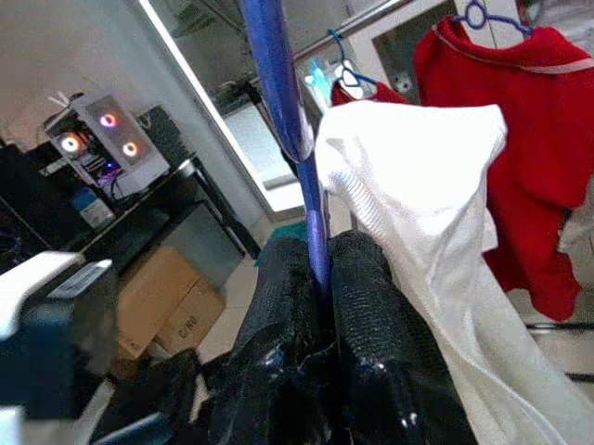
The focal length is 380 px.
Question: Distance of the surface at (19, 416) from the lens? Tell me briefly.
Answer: The range from the camera to the surface at (19, 416) is 97 mm.

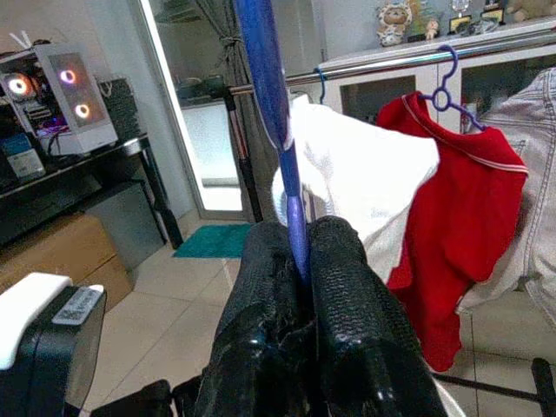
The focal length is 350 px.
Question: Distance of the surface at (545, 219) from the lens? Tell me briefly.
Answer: The range from the camera to the surface at (545, 219) is 550 mm.

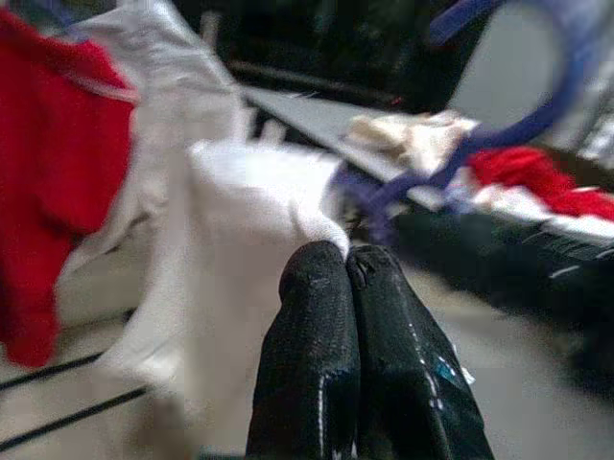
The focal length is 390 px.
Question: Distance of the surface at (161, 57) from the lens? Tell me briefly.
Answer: The range from the camera to the surface at (161, 57) is 577 mm.

